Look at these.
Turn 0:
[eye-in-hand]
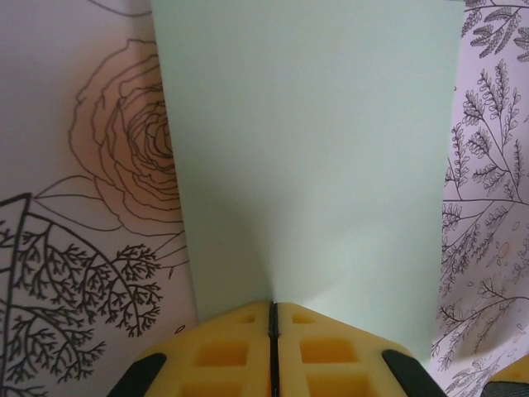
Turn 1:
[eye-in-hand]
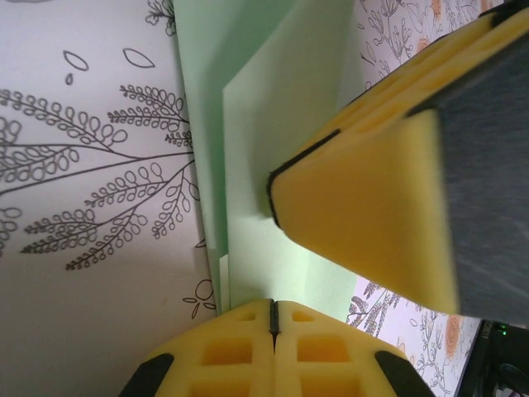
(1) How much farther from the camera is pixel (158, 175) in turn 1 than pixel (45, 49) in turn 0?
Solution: 2.1 cm.
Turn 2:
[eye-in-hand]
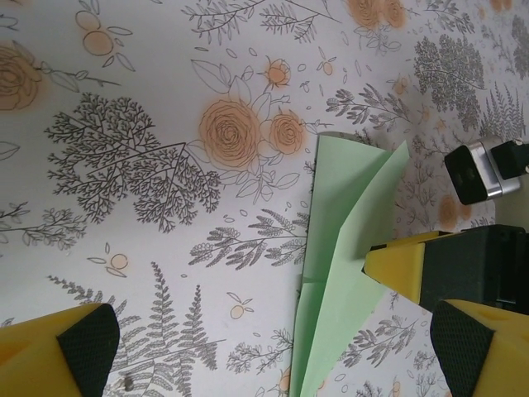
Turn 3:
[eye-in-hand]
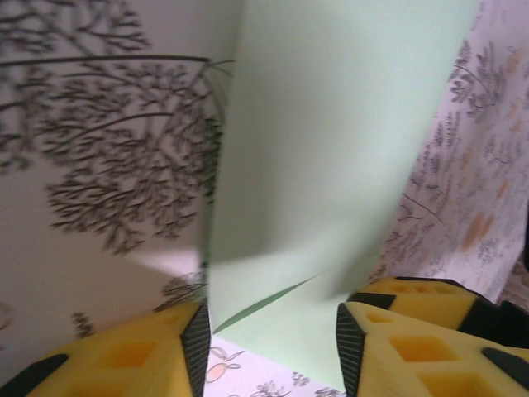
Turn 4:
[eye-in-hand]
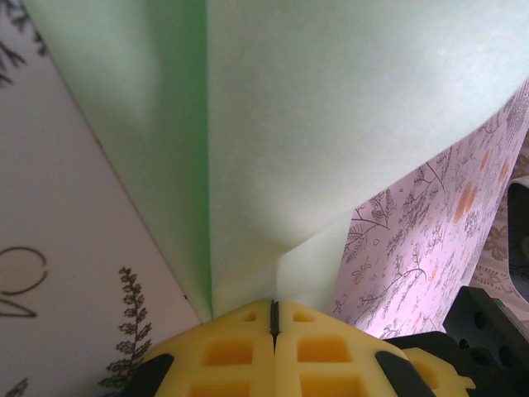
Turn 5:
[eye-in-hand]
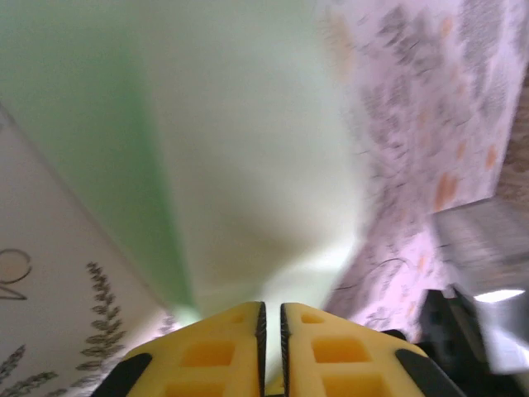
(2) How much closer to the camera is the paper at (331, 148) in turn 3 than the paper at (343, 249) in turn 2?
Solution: 11.3 cm.
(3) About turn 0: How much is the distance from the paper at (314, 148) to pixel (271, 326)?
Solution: Around 4.6 cm.
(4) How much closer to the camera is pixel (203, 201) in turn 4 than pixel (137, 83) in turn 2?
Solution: 9.3 cm.
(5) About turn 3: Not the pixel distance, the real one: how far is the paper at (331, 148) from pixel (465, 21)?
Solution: Around 9.5 cm.
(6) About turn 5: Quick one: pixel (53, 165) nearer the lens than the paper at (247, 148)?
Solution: Yep.
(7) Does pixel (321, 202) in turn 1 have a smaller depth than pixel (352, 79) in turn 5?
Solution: Yep.
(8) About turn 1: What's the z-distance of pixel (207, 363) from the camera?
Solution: Around 6.9 cm.
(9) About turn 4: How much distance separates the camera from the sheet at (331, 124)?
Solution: Around 7.5 cm.
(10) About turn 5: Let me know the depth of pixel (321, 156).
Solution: Around 13.9 cm.
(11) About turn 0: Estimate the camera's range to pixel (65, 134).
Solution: Around 5.8 cm.
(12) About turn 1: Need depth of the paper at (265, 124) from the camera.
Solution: Around 9.7 cm.
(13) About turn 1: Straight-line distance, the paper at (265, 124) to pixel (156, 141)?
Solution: Around 3.5 cm.
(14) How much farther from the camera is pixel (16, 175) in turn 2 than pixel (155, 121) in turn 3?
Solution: 6.2 cm.
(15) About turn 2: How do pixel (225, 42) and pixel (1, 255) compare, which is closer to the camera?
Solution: Pixel (1, 255).
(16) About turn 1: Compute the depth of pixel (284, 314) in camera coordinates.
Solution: Around 8.0 cm.
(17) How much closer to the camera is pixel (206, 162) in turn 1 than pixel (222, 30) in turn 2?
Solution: 10.1 cm.
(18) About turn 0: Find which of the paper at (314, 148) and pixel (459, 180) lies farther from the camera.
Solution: Pixel (459, 180).
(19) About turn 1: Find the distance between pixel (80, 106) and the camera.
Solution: Around 6.3 cm.
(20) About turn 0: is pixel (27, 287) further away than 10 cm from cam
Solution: Nope.
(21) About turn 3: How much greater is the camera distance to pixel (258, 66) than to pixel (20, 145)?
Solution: Around 2.5 cm.
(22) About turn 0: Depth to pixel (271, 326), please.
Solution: Around 7.8 cm.
